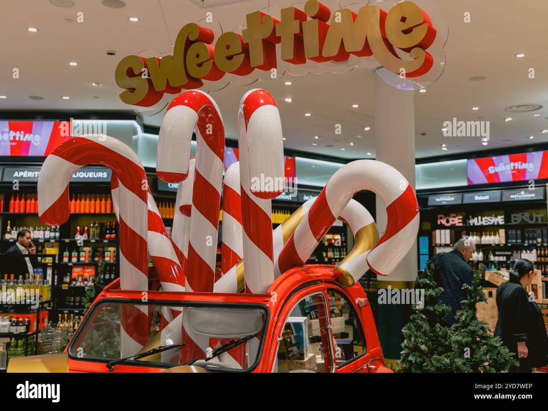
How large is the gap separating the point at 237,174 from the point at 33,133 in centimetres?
659

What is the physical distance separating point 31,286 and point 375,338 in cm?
548

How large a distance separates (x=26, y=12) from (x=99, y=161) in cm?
333

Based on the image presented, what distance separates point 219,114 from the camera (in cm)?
248

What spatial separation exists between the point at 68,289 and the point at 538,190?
31.3ft

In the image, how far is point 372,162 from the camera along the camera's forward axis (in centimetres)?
228

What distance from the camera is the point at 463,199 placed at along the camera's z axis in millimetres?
11326

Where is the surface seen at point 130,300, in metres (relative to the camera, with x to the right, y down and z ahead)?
(-0.65, 0.43, 2.17)

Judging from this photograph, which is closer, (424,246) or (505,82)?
(505,82)

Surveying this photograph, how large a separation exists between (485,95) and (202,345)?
22.0 ft

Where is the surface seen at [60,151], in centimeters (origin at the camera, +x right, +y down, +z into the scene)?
(-101, -25, 227)

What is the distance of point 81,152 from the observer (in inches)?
91.4

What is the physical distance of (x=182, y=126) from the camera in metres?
2.02

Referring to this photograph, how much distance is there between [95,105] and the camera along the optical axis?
786 cm

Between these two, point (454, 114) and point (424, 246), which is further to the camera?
point (424, 246)

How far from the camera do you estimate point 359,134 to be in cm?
985

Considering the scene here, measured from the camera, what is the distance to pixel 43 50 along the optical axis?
5.72 m

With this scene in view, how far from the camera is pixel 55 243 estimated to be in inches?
332

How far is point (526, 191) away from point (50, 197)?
10.4 m

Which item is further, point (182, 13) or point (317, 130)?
point (317, 130)

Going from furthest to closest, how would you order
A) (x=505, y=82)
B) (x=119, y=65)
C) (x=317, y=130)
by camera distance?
(x=317, y=130) → (x=505, y=82) → (x=119, y=65)

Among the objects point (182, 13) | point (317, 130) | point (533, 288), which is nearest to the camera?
point (182, 13)

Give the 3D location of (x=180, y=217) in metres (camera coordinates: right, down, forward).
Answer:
(-0.53, 0.07, 2.74)
